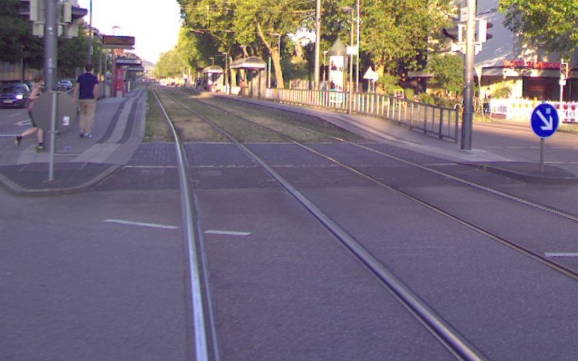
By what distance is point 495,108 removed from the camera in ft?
133

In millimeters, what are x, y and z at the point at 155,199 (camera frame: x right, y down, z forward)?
(-1662, 212, 8898)

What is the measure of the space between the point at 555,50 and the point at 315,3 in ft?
74.5

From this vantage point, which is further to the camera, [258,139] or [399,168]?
[258,139]

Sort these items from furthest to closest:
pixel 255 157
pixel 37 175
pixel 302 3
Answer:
1. pixel 302 3
2. pixel 255 157
3. pixel 37 175

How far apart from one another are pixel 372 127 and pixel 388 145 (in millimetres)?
5372

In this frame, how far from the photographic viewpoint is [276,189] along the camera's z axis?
970 cm

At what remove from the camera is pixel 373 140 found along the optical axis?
717 inches

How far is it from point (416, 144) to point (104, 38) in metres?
23.0

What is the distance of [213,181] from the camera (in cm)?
1043

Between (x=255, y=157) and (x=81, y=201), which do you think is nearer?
(x=81, y=201)

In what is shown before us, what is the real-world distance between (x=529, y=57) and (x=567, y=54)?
357 inches

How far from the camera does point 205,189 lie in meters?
9.69

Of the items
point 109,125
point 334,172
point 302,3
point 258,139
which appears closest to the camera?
point 334,172

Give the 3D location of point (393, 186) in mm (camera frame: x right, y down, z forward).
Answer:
(1564, 86, 10249)

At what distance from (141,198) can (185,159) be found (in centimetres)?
464

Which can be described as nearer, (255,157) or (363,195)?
(363,195)

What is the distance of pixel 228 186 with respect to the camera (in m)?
9.97

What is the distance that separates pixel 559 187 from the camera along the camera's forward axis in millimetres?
10276

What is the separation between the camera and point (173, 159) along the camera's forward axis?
43.2ft

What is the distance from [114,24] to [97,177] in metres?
35.1

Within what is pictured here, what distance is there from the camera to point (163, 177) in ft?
35.3

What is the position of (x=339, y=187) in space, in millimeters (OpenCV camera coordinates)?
(737, 94, 9950)
